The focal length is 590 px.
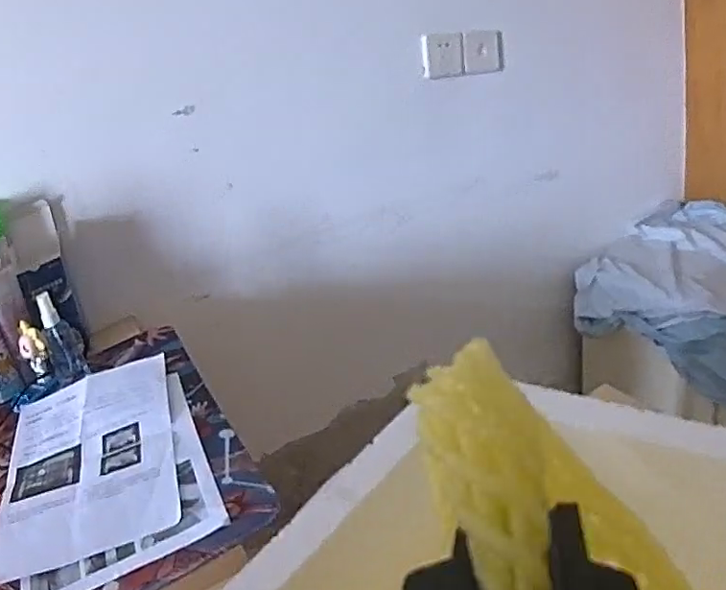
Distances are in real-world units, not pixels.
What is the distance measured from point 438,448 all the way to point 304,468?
1107 millimetres

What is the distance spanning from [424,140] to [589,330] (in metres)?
0.604

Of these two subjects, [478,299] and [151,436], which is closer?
[151,436]

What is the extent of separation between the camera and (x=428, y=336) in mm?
1217

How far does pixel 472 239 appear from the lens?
3.939 feet

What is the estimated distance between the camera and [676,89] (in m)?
1.367

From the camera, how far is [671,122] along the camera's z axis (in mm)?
1392

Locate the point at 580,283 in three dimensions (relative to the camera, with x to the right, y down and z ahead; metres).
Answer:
(0.508, -0.032, 1.318)

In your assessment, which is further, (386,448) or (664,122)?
(664,122)

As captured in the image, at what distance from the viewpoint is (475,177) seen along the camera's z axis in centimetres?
116.2

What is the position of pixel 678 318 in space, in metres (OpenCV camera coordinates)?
(0.640, 0.039, 1.079)

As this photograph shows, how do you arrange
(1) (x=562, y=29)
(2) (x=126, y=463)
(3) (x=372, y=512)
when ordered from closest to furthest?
(3) (x=372, y=512) < (2) (x=126, y=463) < (1) (x=562, y=29)

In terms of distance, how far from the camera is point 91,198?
0.834m

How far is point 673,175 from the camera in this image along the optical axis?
145.6 cm

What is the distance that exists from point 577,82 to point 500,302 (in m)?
0.537

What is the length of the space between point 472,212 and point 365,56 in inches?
15.61

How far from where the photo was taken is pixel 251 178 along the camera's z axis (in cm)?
95.3

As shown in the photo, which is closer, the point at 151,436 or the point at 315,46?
the point at 151,436

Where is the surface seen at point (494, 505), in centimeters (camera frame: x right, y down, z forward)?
(2.1, 3.5, 9.1)

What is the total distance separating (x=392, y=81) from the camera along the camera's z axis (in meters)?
1.015

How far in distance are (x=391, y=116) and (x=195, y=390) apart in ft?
2.065

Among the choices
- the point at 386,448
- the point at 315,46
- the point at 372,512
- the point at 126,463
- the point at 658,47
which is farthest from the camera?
the point at 658,47
